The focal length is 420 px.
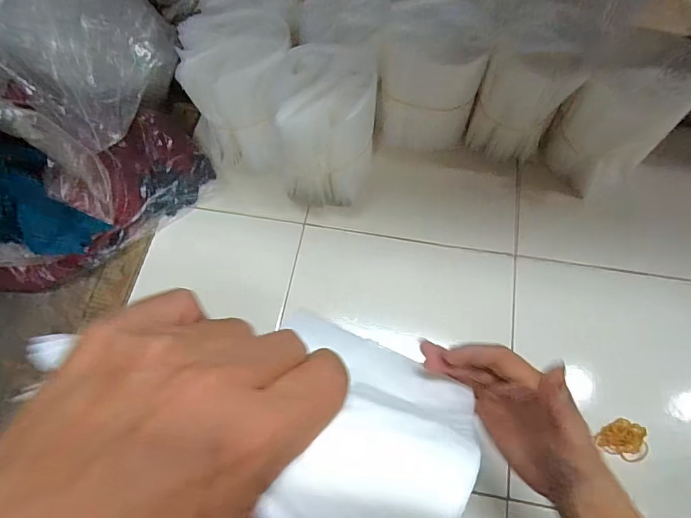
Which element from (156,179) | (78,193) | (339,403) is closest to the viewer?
(339,403)

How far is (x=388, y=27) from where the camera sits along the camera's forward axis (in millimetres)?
552

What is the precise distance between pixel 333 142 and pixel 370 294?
239 mm

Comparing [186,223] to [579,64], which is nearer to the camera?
[579,64]

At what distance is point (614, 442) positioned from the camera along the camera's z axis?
480 millimetres

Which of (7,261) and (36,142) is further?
(7,261)

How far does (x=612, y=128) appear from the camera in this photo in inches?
21.08

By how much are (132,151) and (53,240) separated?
0.512 feet

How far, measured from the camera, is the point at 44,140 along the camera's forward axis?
484mm

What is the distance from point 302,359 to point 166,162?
0.552 metres

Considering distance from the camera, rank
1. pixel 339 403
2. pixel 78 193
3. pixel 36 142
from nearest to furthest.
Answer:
1. pixel 339 403
2. pixel 36 142
3. pixel 78 193

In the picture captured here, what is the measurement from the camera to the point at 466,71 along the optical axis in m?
0.554

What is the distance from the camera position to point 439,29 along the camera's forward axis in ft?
1.772

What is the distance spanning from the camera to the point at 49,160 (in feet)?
1.687

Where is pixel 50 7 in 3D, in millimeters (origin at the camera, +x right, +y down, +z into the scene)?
(-331, -283, 471)

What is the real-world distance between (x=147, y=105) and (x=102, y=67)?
0.113 m

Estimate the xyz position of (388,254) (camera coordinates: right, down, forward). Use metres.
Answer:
(0.066, -0.007, 0.639)

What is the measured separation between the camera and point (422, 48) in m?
0.556

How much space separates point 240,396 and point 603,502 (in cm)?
29.3

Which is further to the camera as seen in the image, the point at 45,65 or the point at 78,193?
the point at 78,193

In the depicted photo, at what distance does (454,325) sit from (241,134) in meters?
0.416

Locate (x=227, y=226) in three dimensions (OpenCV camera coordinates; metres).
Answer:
(-0.177, -0.048, 0.628)

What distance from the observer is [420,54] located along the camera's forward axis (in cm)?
56.0
